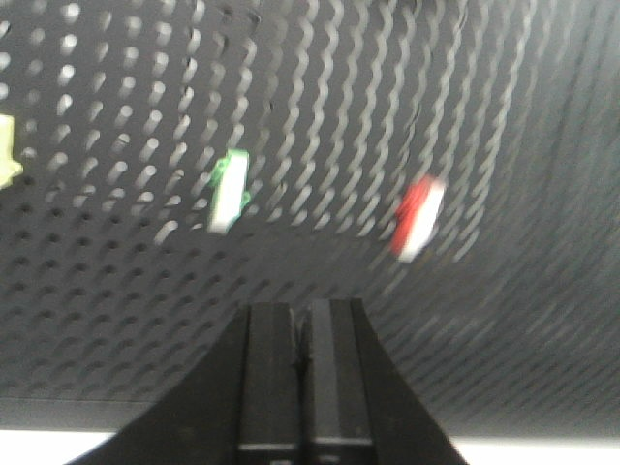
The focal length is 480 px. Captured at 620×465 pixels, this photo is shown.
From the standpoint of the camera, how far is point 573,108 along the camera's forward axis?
1.122ft

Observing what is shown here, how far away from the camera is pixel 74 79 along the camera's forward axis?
0.264 meters

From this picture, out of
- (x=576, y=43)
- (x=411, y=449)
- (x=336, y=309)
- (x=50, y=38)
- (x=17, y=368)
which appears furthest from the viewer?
(x=576, y=43)

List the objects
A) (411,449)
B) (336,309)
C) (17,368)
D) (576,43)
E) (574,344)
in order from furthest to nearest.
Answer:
(574,344) → (576,43) → (17,368) → (336,309) → (411,449)

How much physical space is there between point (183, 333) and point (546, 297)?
27.7 centimetres

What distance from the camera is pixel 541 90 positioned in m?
0.333

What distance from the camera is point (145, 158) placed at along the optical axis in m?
0.281

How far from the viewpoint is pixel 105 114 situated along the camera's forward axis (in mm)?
272

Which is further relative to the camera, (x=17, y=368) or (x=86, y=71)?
(x=17, y=368)

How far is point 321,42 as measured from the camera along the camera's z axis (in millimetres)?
293

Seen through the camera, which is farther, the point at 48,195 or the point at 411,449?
the point at 48,195

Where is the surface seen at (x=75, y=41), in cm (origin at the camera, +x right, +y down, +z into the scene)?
(-12.1, -9.2, 26.1)

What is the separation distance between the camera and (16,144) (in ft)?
0.862

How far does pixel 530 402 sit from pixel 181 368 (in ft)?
0.933

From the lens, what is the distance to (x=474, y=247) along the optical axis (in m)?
0.350

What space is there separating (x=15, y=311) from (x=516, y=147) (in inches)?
13.46

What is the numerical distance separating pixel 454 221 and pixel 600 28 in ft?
0.545

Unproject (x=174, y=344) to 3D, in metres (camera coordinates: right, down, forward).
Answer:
(-0.081, 0.087, 0.314)

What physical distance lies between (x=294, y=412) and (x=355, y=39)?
263mm

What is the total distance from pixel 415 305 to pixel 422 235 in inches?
2.41

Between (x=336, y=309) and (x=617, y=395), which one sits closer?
(x=336, y=309)

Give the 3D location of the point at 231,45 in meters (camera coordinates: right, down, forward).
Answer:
(-0.040, -0.097, 0.280)

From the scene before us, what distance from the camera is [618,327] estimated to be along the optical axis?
40.3 centimetres
